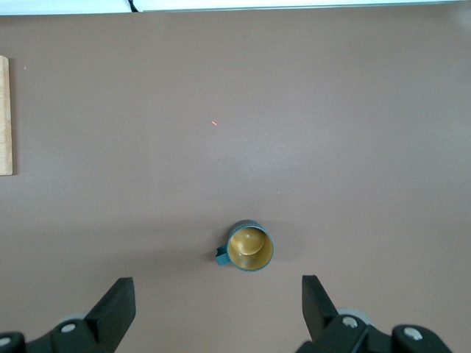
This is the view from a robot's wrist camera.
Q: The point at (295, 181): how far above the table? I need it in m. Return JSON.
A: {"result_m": 0.000}
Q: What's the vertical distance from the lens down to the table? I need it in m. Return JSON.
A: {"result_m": 0.585}
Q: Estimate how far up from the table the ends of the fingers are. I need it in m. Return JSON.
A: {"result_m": 0.421}
